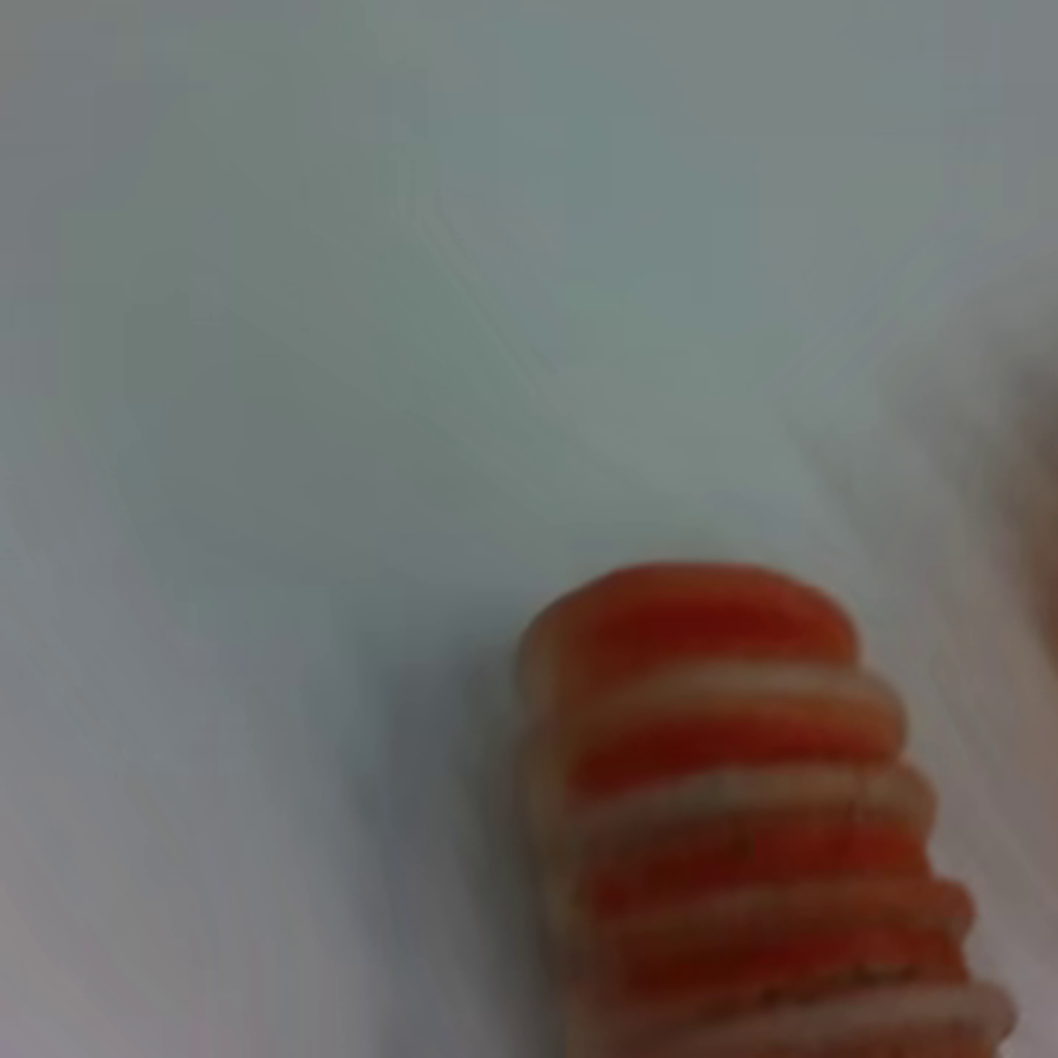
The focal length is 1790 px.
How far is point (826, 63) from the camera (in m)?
0.417
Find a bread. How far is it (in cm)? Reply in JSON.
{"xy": [747, 820], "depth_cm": 24.2}
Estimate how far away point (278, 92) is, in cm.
35.6
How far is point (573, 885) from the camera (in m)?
0.250
